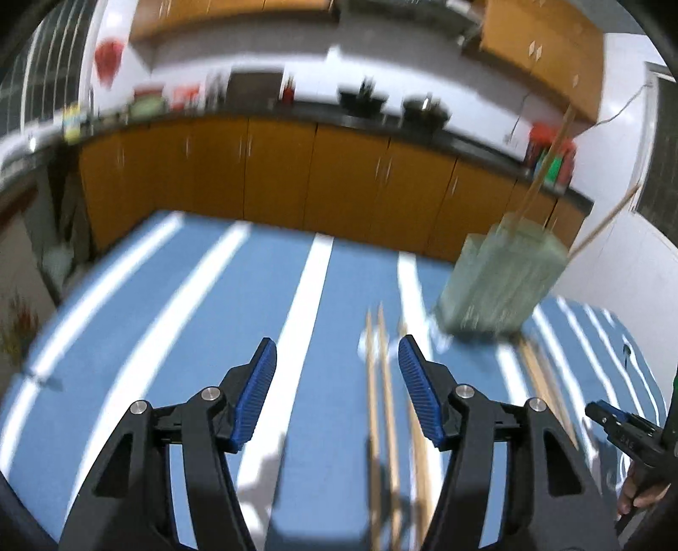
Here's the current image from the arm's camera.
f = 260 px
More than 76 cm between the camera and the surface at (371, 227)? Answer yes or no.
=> Yes.
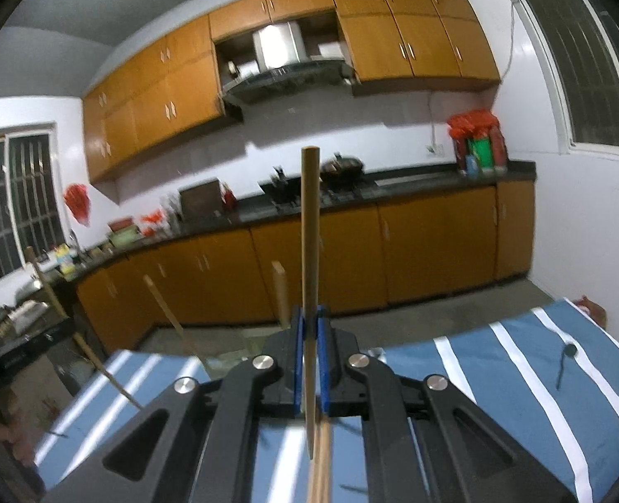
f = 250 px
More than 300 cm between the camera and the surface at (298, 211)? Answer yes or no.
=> No.
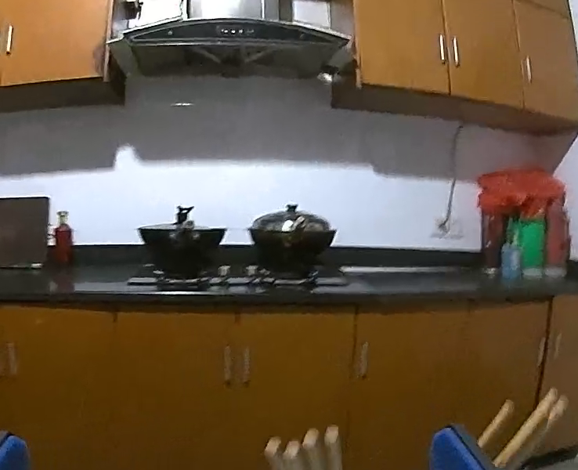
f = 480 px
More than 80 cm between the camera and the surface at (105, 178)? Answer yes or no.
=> Yes.
